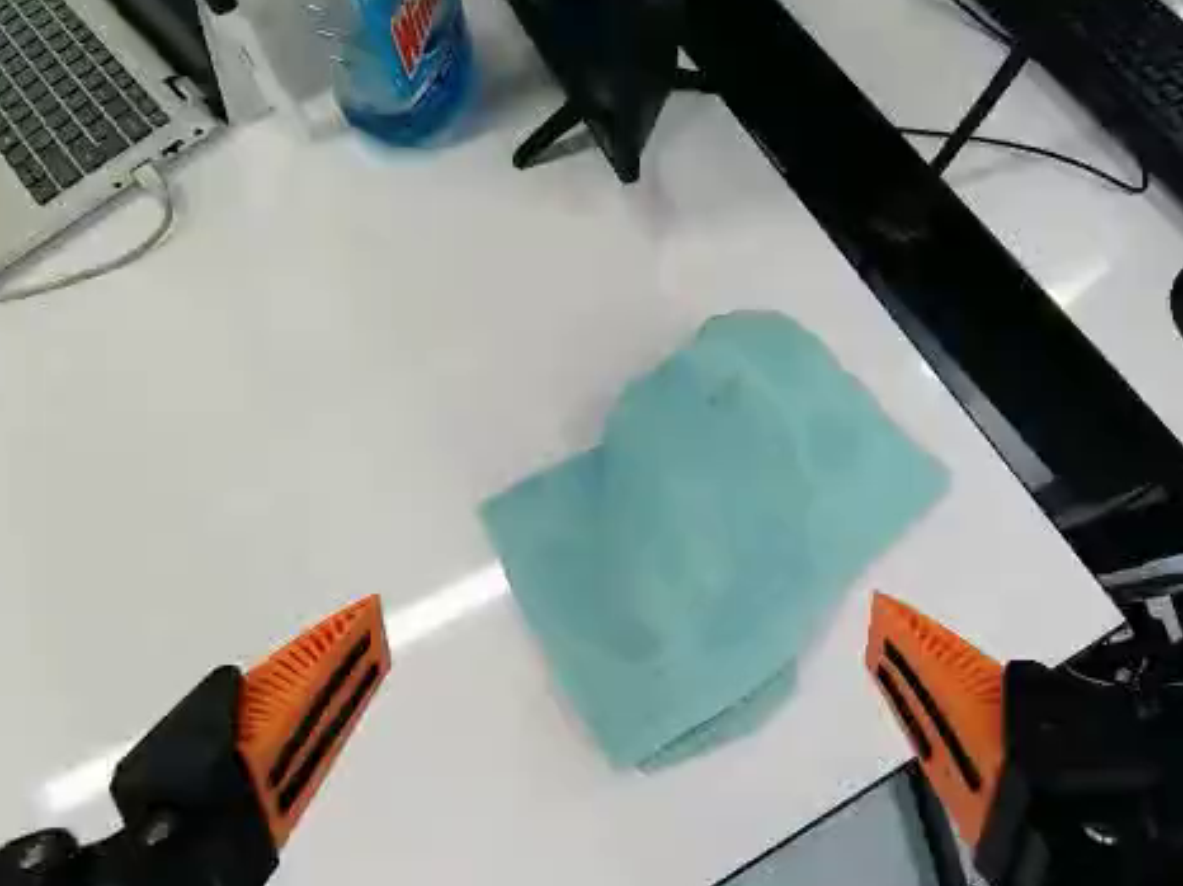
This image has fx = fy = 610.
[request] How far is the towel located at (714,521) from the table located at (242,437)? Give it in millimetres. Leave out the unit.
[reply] 277
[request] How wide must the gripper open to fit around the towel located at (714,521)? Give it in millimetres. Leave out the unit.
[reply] 162
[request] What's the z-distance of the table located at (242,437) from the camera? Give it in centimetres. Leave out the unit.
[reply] 35.3
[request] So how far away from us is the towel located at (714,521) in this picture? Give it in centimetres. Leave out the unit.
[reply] 31.8
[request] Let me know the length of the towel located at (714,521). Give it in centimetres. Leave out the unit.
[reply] 23.0
